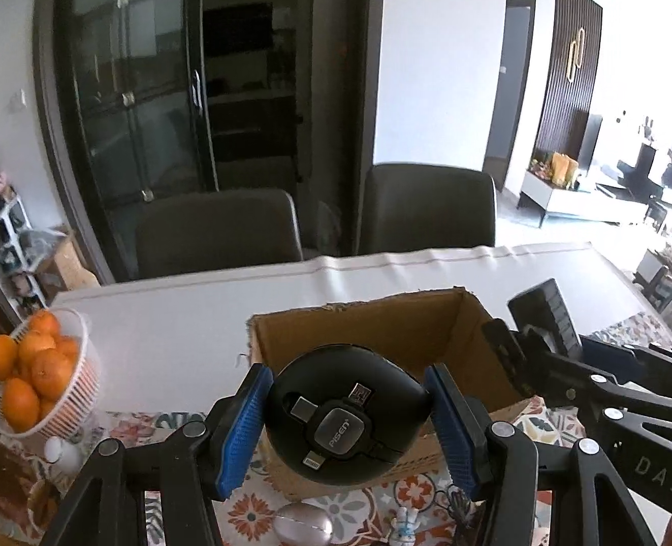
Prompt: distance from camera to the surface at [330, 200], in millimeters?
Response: Approximately 1714 mm.

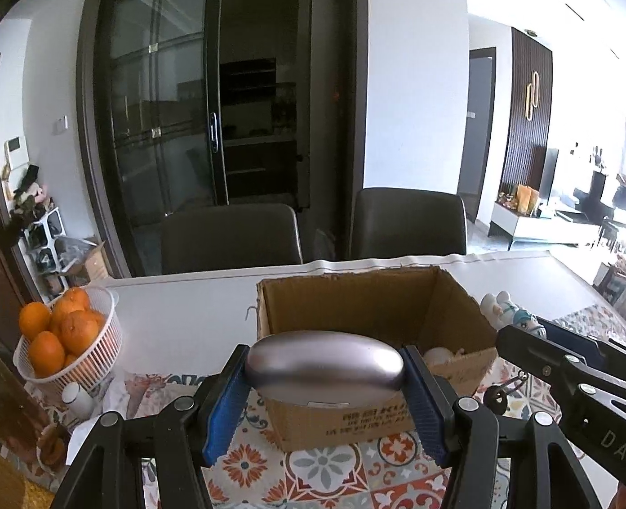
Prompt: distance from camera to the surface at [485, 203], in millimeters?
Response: Approximately 2592 mm.

